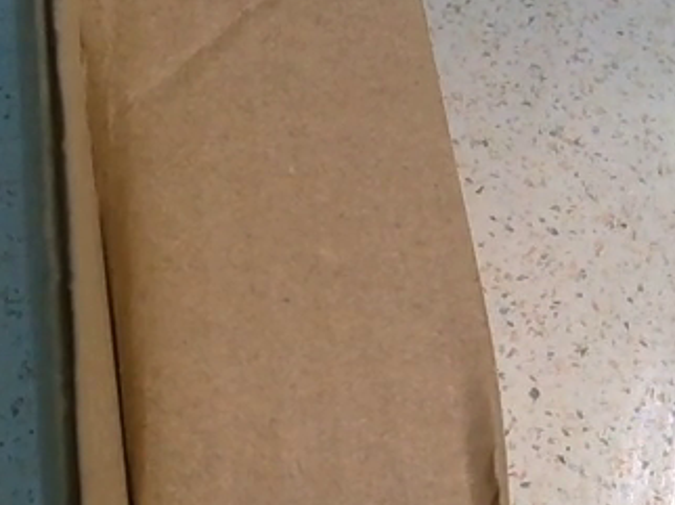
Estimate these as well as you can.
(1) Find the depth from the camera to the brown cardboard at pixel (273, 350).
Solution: That's 8.2 cm.
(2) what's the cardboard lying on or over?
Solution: The cardboard is over a pale surface with small dark and reddish specks.
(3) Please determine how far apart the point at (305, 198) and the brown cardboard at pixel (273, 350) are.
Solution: Straight line: 1.9 cm.
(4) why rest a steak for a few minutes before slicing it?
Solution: Resting helps the meat hold on to more of its juices when it's cut.
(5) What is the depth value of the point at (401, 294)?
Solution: Approximately 8.9 cm.
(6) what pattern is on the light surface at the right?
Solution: Small scattered grey and reddish-brown specks
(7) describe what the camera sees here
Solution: A close-up of brown cardboard fills the middle of the view, with a raised edge running down its left side. A light speckled surface shows on the right, and a darker bluish strip is at the far left.
